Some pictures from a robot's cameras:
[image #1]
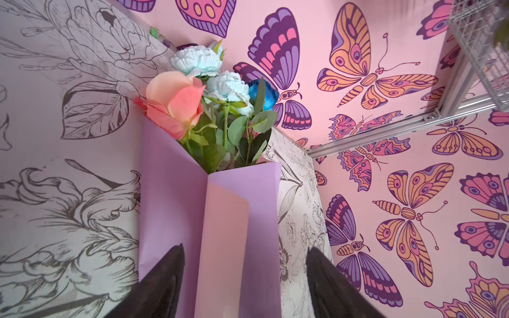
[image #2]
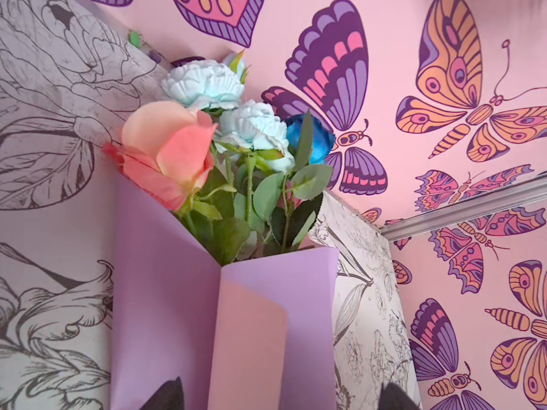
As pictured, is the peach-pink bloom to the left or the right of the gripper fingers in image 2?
left
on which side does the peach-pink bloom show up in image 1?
left
